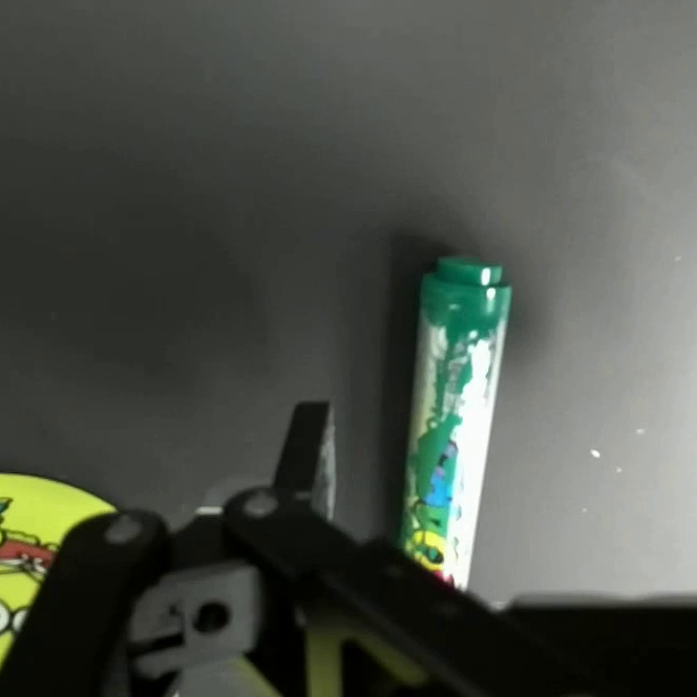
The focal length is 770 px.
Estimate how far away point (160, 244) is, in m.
0.169
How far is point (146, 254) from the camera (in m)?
0.169
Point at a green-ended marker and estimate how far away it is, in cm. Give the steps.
Position in the image: (463, 293)
Edge pixels: (412, 415), (489, 426)
Apparent size = √((489 − 412)² + (426 − 415)²) = 78 px
Real size ≈ 1.8 cm
Distance from the camera = focal length × real size ÷ apparent size = 770 × 1.8 ÷ 78 = 17.8 cm
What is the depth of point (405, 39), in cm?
16.5
